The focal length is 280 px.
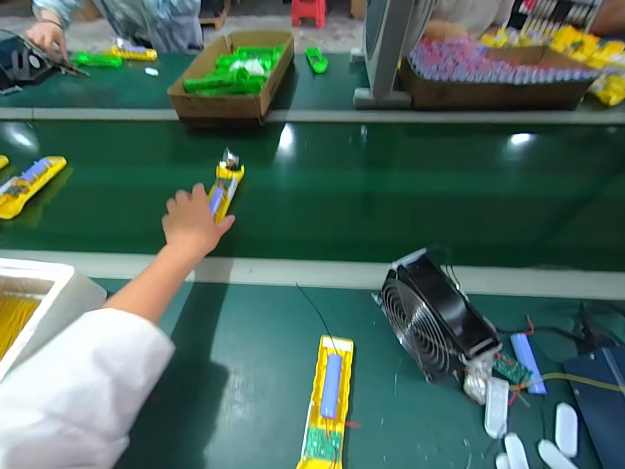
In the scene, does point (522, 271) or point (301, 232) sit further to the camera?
point (301, 232)

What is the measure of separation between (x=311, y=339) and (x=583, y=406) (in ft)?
1.04

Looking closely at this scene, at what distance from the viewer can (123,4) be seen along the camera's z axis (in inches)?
38.04

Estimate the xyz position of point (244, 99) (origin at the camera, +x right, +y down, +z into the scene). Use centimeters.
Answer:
(-15.0, -29.6, 61.6)

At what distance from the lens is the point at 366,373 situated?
357mm

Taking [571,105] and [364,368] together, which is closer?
[364,368]

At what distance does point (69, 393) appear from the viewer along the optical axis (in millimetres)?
207

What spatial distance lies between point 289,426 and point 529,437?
264 mm

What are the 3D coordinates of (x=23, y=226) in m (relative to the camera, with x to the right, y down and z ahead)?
(-0.558, -0.015, 0.541)

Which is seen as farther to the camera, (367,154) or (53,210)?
(367,154)

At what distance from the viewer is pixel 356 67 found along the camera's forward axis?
88.4 cm

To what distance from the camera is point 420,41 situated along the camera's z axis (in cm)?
75.5

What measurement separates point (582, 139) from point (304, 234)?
1.10m

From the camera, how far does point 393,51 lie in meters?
0.60

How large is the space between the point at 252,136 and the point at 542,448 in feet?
2.70

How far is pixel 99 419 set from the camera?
0.22 meters

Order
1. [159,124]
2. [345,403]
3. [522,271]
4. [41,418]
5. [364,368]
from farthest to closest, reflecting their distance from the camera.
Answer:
[159,124] > [522,271] > [364,368] > [345,403] > [41,418]

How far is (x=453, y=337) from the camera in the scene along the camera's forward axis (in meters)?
0.26

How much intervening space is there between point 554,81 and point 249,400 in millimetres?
873

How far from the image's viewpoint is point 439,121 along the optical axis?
0.66 metres

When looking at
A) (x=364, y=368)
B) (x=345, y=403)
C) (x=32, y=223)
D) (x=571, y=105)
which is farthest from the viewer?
(x=571, y=105)

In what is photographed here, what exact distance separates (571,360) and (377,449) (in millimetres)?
255

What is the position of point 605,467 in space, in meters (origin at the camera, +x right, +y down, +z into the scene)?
(0.298, 0.237, 0.286)
